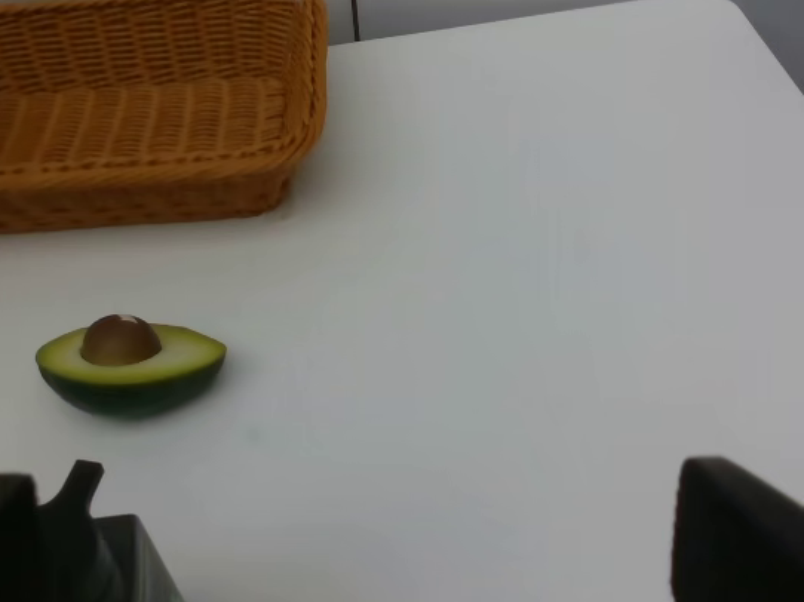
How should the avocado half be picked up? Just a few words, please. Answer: Gently, by its green sides.
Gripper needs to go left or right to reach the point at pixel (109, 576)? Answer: left
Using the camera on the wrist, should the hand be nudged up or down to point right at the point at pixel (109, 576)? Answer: down
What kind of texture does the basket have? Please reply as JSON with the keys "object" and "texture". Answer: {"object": "basket", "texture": "woven"}
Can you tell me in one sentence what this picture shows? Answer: A halved avocado with its pit sits on a white table near a brown woven basket, with dark gripper parts showing at the bottom edge.
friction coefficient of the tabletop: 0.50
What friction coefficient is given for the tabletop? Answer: The tabletop's friction coefficient is 0.50.
